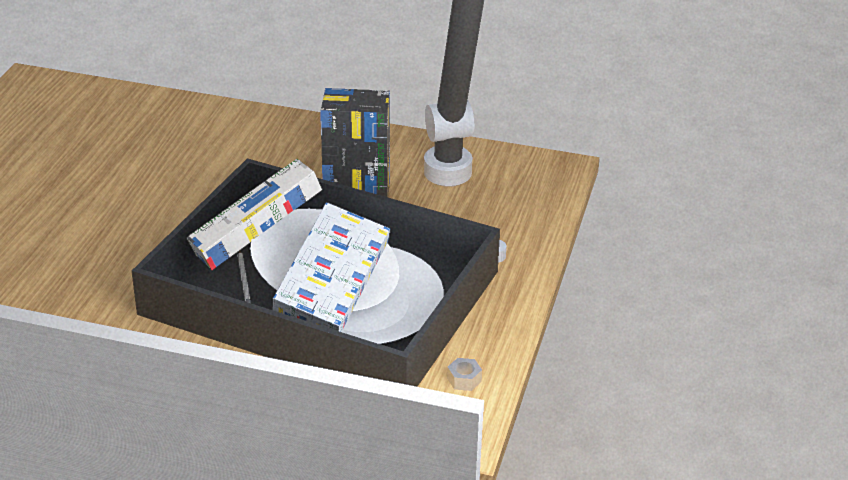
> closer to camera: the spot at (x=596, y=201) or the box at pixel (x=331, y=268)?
the box at pixel (x=331, y=268)
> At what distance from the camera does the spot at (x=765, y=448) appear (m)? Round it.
2.8 m
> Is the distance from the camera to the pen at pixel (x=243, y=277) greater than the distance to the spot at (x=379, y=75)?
no
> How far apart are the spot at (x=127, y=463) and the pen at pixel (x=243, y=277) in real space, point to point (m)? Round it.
0.4 m
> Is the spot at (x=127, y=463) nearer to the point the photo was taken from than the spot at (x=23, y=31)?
yes
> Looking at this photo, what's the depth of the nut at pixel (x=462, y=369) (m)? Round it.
1.9 m
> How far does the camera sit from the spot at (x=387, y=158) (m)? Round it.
2.2 m
